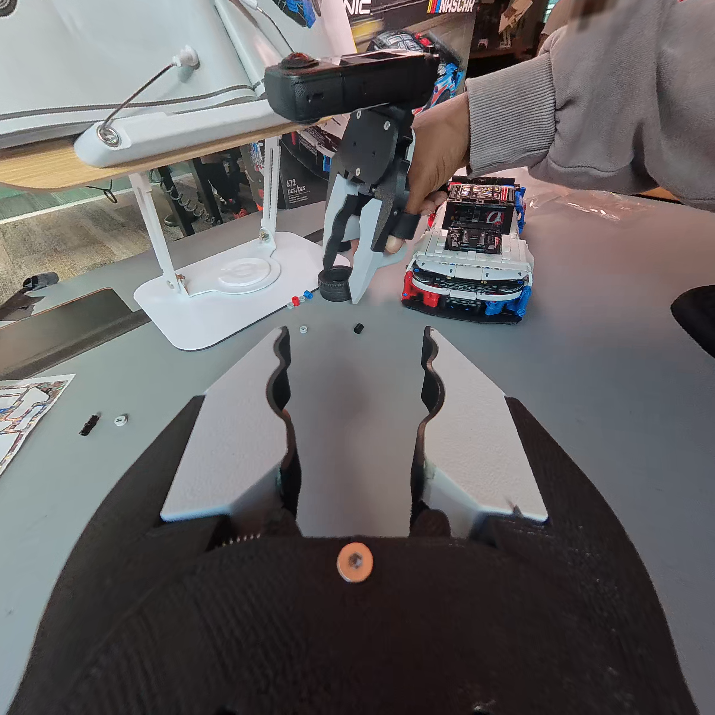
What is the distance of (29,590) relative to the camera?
160mm

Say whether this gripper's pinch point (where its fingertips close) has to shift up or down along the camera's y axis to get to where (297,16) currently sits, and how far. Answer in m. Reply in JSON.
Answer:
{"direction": "up", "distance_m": 0.287}

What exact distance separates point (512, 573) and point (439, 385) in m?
0.054

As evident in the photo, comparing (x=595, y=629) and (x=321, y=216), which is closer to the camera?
(x=595, y=629)

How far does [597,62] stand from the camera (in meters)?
0.206

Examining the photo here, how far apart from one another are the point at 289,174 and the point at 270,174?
0.605 feet

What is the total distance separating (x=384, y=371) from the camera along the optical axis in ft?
0.846

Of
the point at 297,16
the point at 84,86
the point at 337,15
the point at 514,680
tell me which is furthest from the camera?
the point at 337,15

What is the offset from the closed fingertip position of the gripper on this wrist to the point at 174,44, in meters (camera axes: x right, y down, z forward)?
(-0.124, -0.198, 0.051)

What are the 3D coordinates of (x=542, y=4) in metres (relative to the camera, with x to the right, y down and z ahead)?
(1.825, -3.494, 2.967)

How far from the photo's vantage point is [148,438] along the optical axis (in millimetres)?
222

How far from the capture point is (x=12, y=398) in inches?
9.92

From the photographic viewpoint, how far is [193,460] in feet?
0.235

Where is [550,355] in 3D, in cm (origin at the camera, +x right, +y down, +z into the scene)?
(16.9, -0.2, 26.3)

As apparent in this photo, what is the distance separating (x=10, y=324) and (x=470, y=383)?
1.573ft

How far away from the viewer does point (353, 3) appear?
1.335 ft

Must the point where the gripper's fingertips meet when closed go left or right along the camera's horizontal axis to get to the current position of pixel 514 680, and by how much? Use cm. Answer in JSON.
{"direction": "right", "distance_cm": 2.0}

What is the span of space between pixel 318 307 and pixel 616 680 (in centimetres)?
31.3

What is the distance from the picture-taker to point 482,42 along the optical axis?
2468 mm

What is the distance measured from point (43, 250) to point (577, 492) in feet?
10.153

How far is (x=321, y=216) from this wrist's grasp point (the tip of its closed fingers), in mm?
423

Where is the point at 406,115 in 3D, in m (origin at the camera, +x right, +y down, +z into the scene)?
(0.036, -0.177, 0.220)

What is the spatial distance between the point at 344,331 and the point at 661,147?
0.903 feet

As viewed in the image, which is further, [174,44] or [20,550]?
[174,44]

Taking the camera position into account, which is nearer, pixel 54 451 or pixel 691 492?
pixel 691 492

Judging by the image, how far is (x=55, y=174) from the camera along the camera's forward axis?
17.8 centimetres

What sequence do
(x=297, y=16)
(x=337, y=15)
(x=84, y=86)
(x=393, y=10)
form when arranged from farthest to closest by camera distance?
(x=393, y=10) → (x=337, y=15) → (x=297, y=16) → (x=84, y=86)
